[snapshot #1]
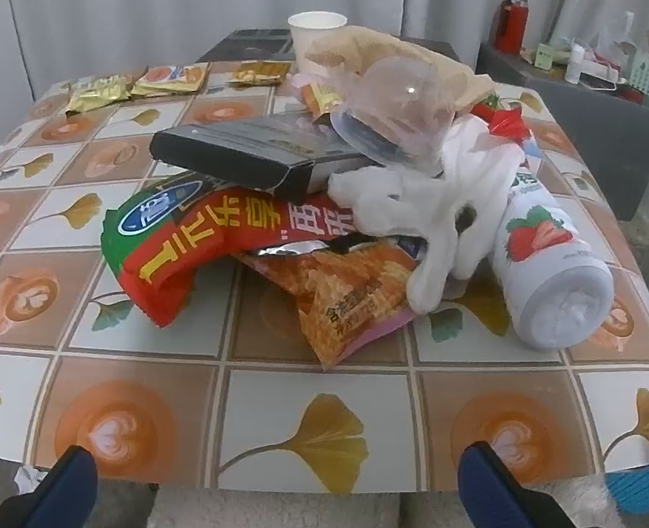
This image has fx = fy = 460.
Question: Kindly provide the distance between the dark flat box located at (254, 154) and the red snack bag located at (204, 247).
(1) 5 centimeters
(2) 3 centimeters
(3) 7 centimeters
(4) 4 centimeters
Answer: 1

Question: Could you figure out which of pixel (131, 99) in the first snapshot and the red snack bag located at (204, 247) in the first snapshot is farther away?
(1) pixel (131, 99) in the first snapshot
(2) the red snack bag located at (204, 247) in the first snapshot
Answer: 1

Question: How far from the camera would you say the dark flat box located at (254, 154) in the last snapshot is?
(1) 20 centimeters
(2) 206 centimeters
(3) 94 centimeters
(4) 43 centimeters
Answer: 1

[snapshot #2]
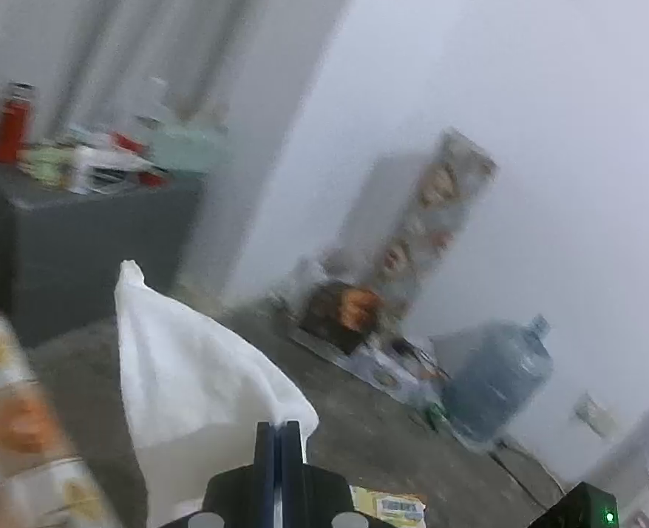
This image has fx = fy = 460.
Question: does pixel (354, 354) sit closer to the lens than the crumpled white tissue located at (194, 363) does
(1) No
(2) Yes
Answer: 1

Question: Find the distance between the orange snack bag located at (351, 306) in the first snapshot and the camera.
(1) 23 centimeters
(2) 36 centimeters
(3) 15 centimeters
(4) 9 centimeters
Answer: 1

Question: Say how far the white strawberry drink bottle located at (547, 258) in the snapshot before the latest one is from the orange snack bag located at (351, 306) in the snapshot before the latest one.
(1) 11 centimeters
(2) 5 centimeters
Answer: 1

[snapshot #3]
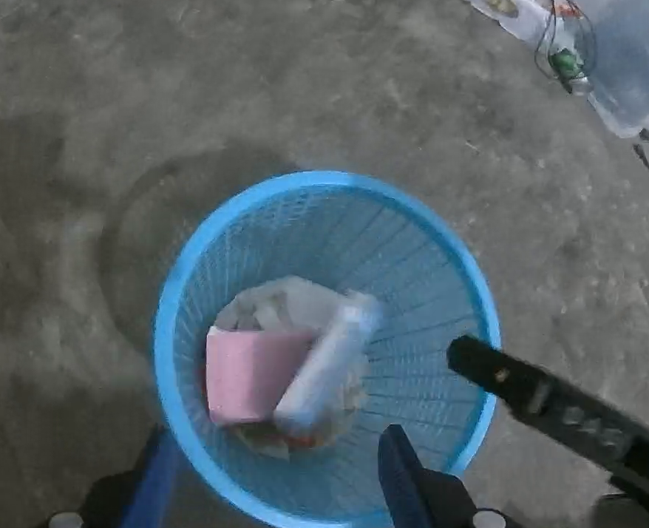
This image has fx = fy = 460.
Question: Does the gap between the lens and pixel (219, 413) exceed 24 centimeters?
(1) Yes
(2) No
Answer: 1

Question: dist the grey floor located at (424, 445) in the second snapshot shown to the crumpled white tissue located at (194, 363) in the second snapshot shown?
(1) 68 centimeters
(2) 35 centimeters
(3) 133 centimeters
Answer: 3

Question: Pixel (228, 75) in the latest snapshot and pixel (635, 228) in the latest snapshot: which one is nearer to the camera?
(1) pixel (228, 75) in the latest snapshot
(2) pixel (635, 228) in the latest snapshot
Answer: 1

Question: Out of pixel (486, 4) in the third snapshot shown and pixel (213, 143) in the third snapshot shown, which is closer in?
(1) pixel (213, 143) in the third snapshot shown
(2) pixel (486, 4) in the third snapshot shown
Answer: 1

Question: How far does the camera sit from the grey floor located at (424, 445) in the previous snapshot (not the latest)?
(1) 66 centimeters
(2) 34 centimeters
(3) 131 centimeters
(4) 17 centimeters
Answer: 3

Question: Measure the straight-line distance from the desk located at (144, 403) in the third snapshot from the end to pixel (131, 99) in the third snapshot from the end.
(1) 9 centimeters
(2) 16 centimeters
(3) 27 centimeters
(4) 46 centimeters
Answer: 4

